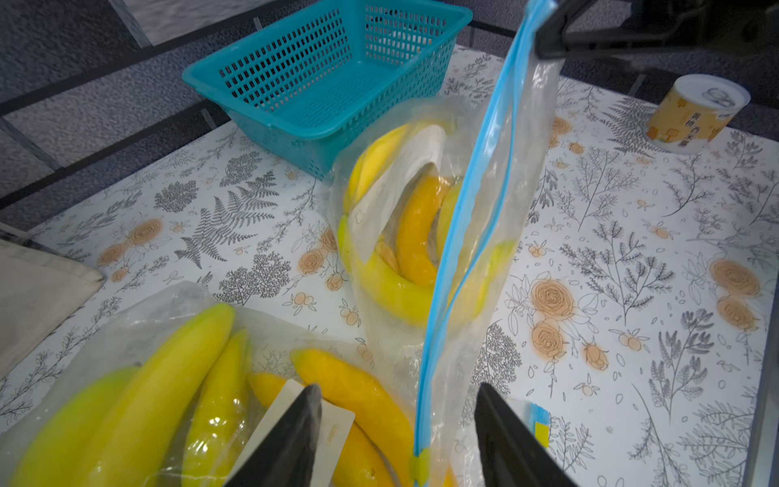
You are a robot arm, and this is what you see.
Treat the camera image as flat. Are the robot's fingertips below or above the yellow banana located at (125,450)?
above
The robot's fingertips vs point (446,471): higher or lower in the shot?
higher
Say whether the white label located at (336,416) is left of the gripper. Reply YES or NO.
YES
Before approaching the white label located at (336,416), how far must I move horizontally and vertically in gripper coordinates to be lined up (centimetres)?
left 3.6 centimetres and down 8.3 centimetres
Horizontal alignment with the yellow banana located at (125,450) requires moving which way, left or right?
left
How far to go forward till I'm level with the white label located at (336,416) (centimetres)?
roughly 4.5 centimetres
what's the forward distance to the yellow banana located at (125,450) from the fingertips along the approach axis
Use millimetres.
roughly 21 millimetres
